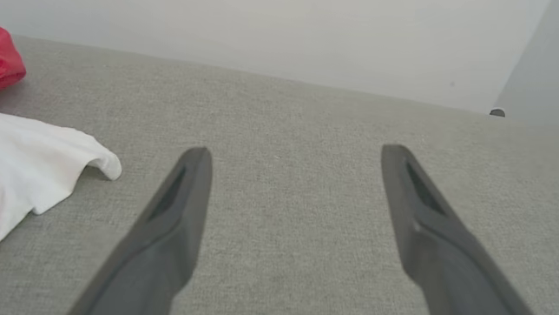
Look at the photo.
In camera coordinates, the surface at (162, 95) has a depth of 387 millimetres.
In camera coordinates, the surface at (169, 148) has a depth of 328 millimetres.
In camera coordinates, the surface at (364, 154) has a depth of 371 millimetres.
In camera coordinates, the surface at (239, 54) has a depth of 687 millimetres.
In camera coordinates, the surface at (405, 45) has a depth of 695 millimetres.
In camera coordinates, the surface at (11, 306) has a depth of 224 millimetres.
